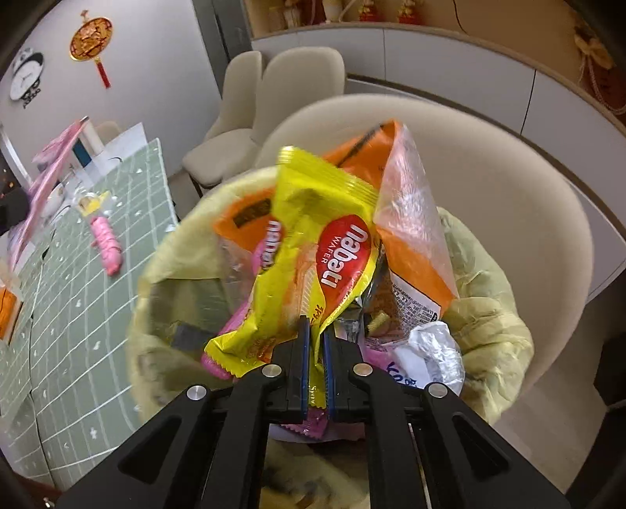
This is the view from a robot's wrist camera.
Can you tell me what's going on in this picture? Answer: A black gripper holds a snack wrapper over a lined bin full of other packaging, beside a table with a checked cloth and some pale chairs.
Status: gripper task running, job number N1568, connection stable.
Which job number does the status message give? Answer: Job number N1568
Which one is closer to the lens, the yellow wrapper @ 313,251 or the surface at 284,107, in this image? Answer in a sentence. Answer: Looking at the yellow wrapper @ 313,251 and the surface at 284,107, what sits nearer the lens is the yellow wrapper @ 313,251.
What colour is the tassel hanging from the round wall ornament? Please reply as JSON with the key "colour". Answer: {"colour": "red"}
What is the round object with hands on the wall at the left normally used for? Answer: It is a clock, normally used for telling the time.
